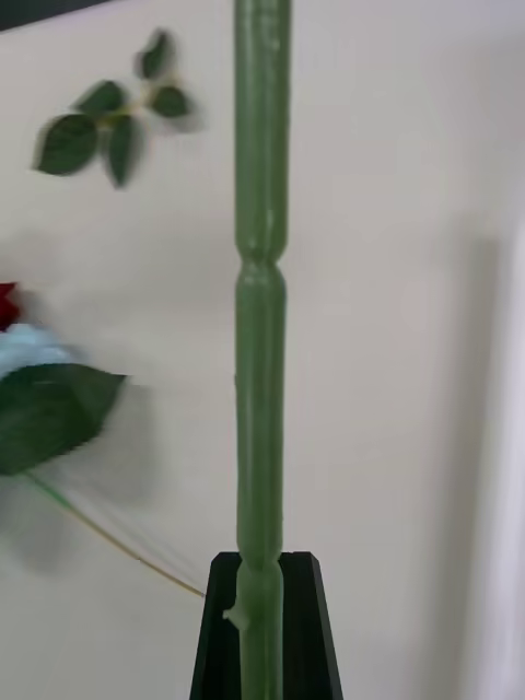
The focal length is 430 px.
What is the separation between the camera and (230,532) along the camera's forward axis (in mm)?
296

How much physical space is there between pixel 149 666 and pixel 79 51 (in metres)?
0.502

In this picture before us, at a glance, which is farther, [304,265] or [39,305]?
[39,305]

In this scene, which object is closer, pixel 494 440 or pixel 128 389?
pixel 494 440

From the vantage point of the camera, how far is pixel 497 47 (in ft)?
0.851

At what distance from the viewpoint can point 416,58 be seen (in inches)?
10.83

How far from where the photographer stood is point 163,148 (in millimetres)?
335

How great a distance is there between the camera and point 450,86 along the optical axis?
0.876ft

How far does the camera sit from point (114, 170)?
1.136 ft

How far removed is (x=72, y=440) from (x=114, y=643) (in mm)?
163

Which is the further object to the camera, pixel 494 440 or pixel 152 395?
pixel 152 395

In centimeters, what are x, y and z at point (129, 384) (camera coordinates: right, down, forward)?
(-9.8, 2.5, 33.1)

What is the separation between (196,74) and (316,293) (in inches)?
7.88

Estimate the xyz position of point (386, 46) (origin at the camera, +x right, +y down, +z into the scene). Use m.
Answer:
(0.086, -0.202, 0.282)

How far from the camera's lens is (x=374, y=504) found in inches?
10.45

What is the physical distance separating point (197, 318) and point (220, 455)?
9.9 centimetres

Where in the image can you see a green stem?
[260, 328]

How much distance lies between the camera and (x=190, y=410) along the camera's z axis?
312 mm
